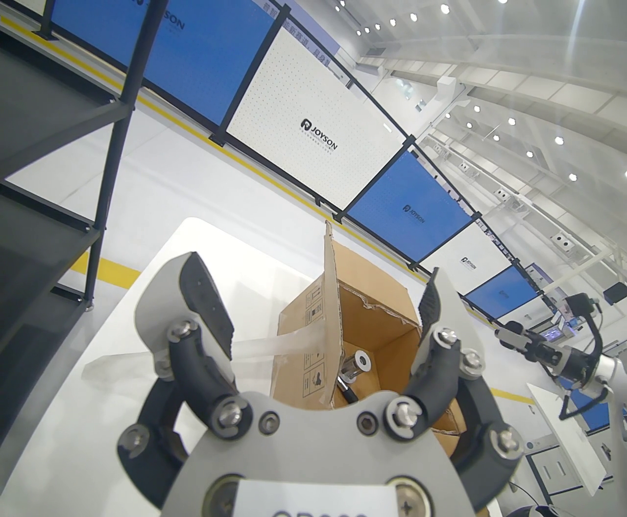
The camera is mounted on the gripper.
how much farther is the roll at column 357, row 363 compared to the box at column 313, row 318
[m]
=> 0.10m
Is the distance from the camera to pixel column 73, row 175 smaller than the distance from the camera to pixel column 218, row 152? Reply YES or NO.
=> YES
Check: pixel column 519, row 368 nearer than 6.6m to camera? Reply YES or NO.
=> YES
